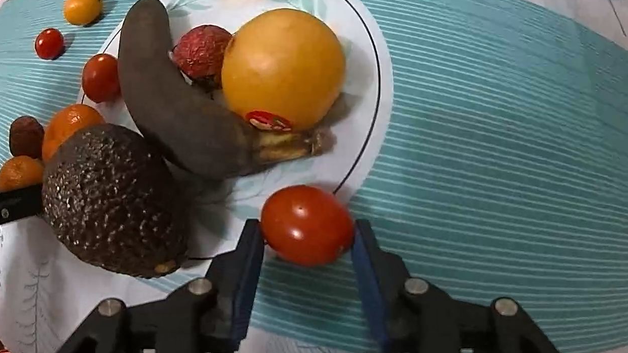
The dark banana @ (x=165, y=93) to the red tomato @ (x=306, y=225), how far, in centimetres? 8.4 centimetres
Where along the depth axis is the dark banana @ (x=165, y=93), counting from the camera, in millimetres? 126 millimetres
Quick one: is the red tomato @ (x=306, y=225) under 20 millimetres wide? Nope
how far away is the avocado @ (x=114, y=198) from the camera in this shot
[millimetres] 91 millimetres
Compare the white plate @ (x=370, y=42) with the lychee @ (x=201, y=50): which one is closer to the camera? The lychee
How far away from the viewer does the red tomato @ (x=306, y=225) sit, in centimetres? 10.4 centimetres
